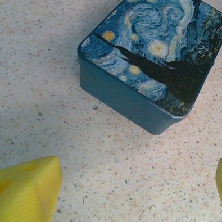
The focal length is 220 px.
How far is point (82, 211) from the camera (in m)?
0.220
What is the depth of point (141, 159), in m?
0.256
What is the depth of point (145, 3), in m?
0.266
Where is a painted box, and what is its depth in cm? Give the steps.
Position in the image: (155, 57)
Edges: (101, 20), (203, 83)
Apparent span = √((203 − 101)² + (83 − 20)²) = 120 px
Physical span ≈ 12.9 cm
Distance = focal length × physical span ÷ apparent span = 220 × 12.9 ÷ 120 = 23.6 cm
